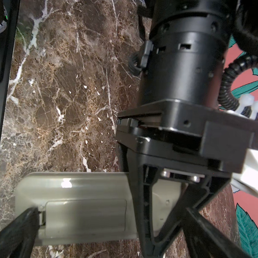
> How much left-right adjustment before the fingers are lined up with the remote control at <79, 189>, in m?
Should be 0.02 metres left.
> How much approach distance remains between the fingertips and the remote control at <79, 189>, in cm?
1 centimetre or so.
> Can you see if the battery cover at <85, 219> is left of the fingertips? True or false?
true
